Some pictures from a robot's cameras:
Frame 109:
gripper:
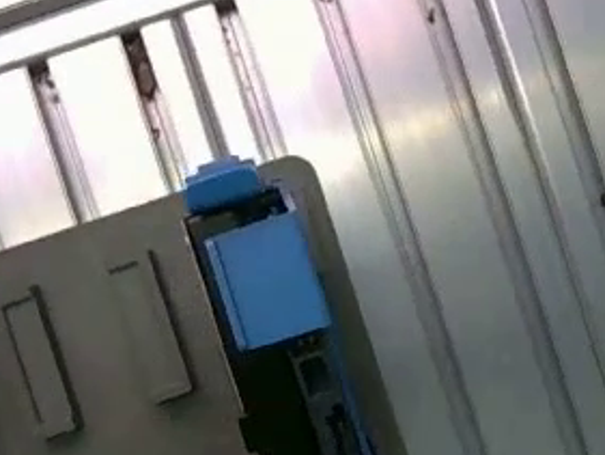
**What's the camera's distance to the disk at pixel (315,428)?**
18.8 centimetres

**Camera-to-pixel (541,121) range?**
35.2 centimetres

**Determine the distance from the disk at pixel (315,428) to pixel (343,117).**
18.6 centimetres

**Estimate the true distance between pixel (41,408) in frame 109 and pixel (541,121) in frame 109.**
22.9 centimetres

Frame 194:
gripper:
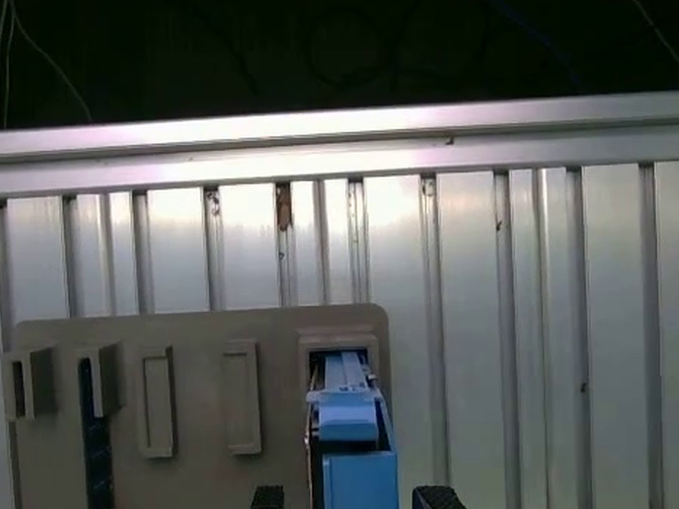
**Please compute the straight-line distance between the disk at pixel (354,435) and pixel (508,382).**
19.3 centimetres

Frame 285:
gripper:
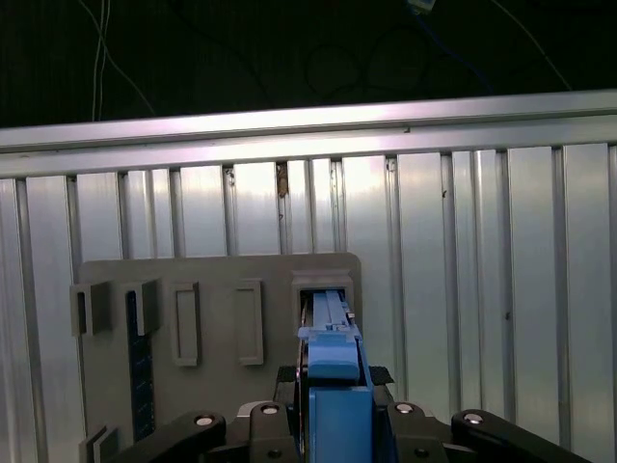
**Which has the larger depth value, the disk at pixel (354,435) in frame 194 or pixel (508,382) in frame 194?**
pixel (508,382) in frame 194

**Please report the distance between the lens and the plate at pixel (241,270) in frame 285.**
27.6 centimetres

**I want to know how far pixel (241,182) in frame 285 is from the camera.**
28.3 centimetres

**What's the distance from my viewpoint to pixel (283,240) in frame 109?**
18.6 centimetres

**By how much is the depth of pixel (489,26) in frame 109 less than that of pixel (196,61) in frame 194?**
75.7 centimetres

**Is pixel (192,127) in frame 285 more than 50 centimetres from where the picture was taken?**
no

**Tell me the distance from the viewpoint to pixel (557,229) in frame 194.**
32.5 centimetres

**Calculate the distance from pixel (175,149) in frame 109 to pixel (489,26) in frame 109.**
13.8 centimetres

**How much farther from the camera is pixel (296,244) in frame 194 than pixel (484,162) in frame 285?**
4.2 centimetres

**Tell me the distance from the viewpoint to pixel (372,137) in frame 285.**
27.9 centimetres

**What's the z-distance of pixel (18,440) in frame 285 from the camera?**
29.6 centimetres

